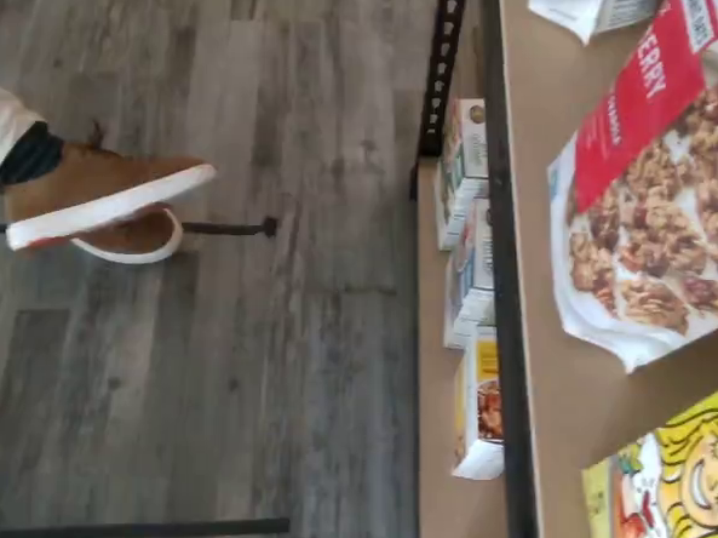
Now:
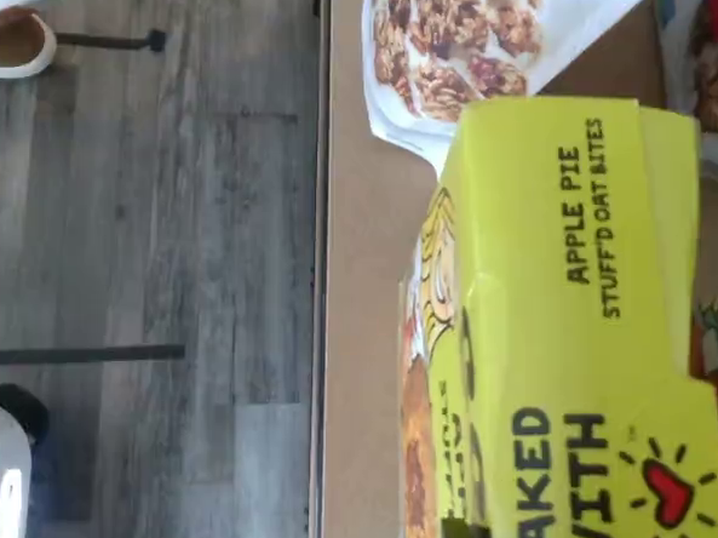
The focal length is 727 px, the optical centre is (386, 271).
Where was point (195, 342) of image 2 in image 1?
[300, 515]
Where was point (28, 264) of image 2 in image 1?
[146, 436]
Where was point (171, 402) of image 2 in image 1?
out of view
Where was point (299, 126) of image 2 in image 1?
[398, 299]
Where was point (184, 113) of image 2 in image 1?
[293, 290]
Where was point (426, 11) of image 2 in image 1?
[639, 240]
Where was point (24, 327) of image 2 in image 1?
[139, 499]
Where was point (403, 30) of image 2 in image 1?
[610, 252]
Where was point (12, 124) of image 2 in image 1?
[139, 304]
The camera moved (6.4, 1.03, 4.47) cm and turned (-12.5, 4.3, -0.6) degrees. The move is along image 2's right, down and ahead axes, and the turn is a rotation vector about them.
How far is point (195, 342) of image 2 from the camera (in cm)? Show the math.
Same point in image 1: (300, 515)
Lens distortion: small
Corrected for the turn = (300, 515) rotated by (12.5, -4.3, 0.6) degrees = (248, 349)
Disparity in x = 248 - 195 = 53 px
Pixels from centre = 248 - 386 = -138 px
Depth = (focal length * move right - pixels from centre * move ahead) / disparity = (727 * 6.4 - (-138) * 4.47) / 53 = (4652.8 - (-616.86)) / 53 = 5269.66 / 53 = 99.4 cm
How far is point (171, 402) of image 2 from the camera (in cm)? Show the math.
Same point in image 1: out of view, so can't triangulate
Estimated depth ~ 96.8 cm
